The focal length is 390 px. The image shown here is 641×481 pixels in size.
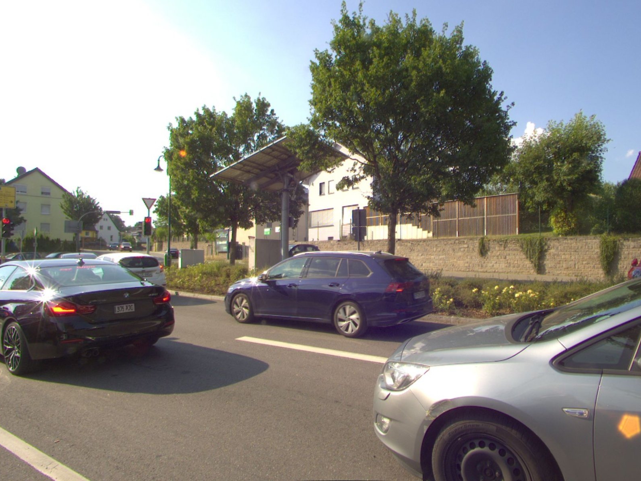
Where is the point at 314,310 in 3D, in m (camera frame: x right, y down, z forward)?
(-0.10, 1.24, 7.27)

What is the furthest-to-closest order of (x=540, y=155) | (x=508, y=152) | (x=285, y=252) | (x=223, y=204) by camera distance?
1. (x=540, y=155)
2. (x=223, y=204)
3. (x=285, y=252)
4. (x=508, y=152)

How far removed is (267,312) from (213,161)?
1247 cm

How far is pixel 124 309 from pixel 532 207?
25.4 meters

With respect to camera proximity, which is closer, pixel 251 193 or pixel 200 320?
pixel 200 320

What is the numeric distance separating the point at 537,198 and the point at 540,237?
2102mm

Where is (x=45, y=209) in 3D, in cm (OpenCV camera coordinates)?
(-4160, -458, 6226)

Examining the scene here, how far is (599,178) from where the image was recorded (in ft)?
68.7

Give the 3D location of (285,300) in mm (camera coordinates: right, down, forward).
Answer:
(-655, 1120, 7601)

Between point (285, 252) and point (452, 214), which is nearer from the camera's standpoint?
point (285, 252)

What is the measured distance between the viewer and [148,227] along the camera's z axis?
2510cm

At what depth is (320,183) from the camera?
43.4 metres

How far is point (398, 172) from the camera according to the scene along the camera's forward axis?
10.9 meters

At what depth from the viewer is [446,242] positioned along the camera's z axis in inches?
983

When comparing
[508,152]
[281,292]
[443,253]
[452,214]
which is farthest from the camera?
[452,214]

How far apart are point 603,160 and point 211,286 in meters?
22.0

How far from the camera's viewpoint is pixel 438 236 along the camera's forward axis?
2791 centimetres

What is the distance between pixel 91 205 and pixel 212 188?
47599 mm

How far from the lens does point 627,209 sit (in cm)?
1830

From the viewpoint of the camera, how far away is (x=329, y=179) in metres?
42.1

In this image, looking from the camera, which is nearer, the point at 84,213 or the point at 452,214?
the point at 452,214

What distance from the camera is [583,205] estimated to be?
75.4 feet

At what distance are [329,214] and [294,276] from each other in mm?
33972
